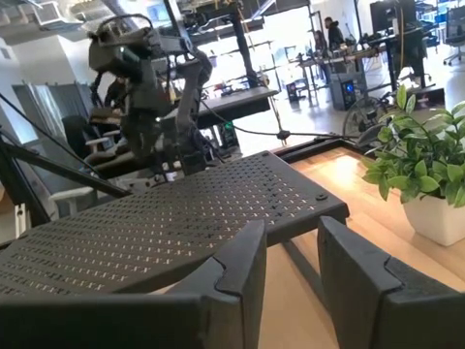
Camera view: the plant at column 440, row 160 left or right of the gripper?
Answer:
right
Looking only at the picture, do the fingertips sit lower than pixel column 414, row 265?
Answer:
no
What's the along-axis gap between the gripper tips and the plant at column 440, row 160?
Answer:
around 8.5 in
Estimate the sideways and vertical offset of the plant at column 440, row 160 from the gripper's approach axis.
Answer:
right: 6.7 in, down: 1.7 in
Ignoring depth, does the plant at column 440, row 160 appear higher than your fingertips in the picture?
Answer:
yes
